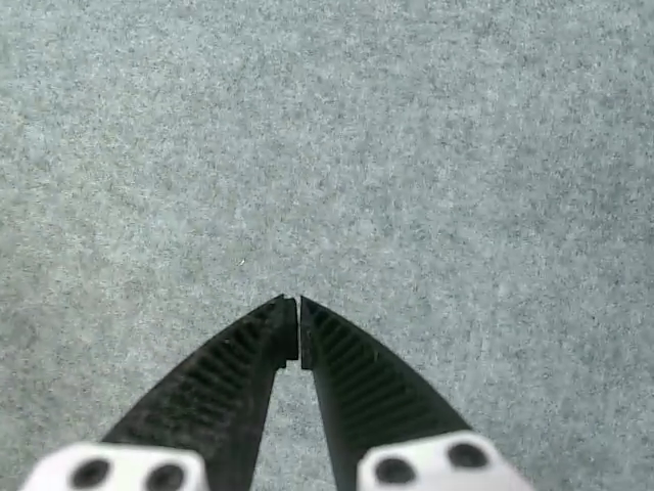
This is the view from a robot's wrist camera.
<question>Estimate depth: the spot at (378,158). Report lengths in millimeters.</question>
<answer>281 millimeters.</answer>
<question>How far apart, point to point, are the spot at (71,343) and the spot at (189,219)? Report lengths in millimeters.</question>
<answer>117 millimeters.</answer>
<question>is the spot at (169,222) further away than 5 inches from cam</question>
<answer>Yes.</answer>
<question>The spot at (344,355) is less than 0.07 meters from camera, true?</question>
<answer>No.</answer>
